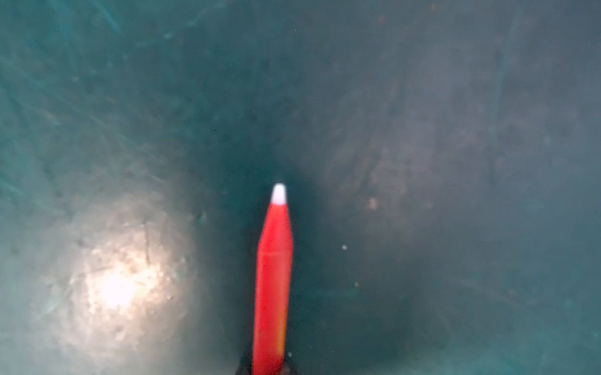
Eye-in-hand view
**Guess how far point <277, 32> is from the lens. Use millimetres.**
69mm.

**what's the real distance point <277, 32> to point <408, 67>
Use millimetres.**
29mm.

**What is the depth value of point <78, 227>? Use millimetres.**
73mm.

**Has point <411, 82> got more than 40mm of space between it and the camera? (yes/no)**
Yes.

